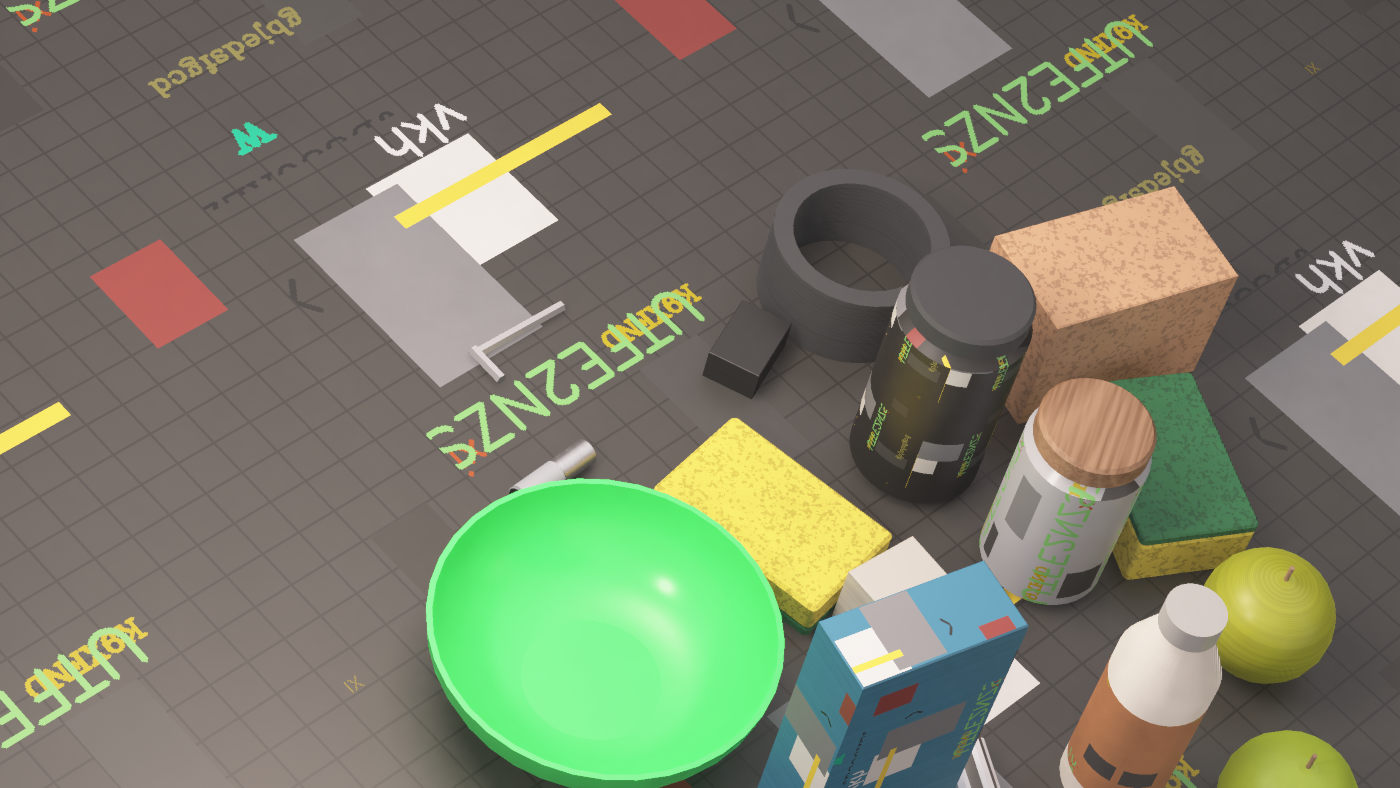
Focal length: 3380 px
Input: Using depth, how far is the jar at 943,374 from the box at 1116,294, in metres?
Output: 0.14 meters.
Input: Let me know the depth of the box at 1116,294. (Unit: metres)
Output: 1.77 meters.
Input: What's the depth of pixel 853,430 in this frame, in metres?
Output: 1.77 meters.
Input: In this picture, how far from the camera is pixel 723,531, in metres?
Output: 1.67 meters.
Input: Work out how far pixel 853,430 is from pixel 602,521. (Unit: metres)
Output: 0.16 meters.
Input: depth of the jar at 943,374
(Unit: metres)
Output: 1.68 meters.
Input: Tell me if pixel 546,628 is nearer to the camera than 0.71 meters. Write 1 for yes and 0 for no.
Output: 0
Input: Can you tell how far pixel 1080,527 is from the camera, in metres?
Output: 1.68 meters.
